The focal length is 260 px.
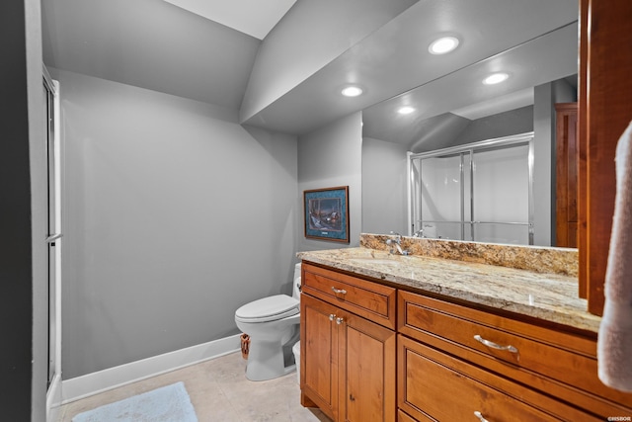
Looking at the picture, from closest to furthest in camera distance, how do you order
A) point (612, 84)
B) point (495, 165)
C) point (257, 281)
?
point (612, 84)
point (495, 165)
point (257, 281)

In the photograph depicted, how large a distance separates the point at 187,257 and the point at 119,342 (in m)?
0.74

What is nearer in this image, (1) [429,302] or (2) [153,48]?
(1) [429,302]

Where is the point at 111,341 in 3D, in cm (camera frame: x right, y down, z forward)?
(-151, 96, 194)

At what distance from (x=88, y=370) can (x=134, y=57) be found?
225 cm

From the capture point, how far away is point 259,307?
6.84 ft

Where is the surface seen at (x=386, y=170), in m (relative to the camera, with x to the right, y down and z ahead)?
(0.53, -0.30, 1.97)

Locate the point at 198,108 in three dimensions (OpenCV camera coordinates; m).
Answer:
(-1.03, -0.90, 2.31)

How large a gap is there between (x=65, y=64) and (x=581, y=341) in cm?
291

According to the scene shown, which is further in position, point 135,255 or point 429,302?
point 135,255

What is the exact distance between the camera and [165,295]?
7.06ft

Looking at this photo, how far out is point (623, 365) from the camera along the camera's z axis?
41 cm

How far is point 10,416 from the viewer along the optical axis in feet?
1.97

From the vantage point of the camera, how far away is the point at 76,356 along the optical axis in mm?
1828

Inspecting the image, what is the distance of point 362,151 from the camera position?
2137 mm

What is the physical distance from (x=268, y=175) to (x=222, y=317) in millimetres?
1411

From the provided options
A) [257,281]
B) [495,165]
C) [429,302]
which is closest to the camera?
[429,302]

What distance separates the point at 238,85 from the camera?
233 centimetres

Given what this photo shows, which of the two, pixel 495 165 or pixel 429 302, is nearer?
pixel 429 302

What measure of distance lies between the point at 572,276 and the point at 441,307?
633mm

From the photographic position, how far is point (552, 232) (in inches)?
46.8

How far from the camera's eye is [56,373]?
5.64 ft

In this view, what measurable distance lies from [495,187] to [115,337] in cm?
271
